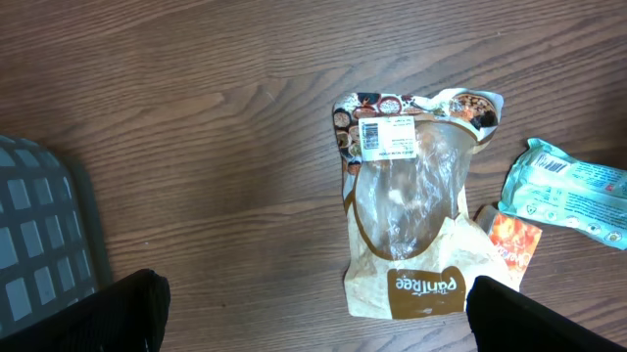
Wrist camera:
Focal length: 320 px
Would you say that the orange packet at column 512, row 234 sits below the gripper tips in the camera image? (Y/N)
N
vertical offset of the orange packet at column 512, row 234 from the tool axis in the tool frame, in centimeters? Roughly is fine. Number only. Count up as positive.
-10
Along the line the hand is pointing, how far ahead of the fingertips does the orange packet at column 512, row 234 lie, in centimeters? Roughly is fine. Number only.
17
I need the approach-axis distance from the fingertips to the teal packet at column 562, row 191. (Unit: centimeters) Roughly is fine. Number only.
19
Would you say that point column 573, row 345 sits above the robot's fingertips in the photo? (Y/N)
N
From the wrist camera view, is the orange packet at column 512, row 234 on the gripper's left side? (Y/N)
N
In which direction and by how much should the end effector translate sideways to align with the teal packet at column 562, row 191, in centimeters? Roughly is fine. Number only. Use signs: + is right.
23
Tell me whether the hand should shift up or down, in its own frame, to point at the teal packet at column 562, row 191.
down
